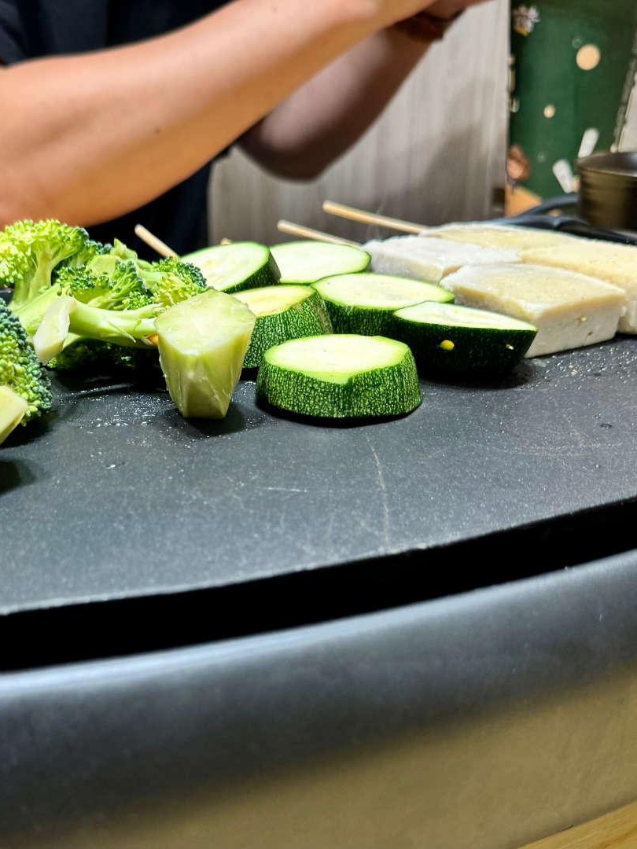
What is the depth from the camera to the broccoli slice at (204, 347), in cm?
35.7
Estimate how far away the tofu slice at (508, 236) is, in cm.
49.8
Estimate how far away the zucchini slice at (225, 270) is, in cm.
44.5
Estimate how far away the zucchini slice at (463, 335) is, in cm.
38.8
